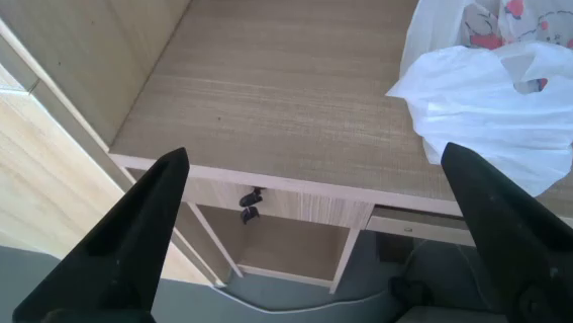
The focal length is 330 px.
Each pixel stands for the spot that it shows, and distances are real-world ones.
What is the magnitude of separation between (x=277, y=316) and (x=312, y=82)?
0.690 m

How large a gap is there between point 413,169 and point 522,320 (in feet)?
0.864

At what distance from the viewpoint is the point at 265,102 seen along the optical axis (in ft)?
1.288

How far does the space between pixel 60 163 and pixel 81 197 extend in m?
0.100

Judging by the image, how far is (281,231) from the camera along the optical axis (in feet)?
2.862

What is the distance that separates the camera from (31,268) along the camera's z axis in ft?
3.175

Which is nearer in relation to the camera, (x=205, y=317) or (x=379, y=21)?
(x=379, y=21)

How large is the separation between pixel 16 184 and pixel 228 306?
609 mm

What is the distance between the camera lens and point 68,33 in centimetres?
29.4

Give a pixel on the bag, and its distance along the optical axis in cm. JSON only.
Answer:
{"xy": [494, 79], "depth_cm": 25.9}

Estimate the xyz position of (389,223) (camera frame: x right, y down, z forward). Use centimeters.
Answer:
(13.0, 7.8, 41.6)

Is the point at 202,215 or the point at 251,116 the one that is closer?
the point at 251,116

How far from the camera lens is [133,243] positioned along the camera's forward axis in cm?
8.5

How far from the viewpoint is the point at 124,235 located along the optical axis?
8.9 centimetres

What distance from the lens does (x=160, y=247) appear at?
0.334 ft

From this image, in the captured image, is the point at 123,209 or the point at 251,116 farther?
the point at 251,116

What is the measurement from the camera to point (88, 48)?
12.60 inches

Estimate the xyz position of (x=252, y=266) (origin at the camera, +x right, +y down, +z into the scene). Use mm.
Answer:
(-87, 268, 830)
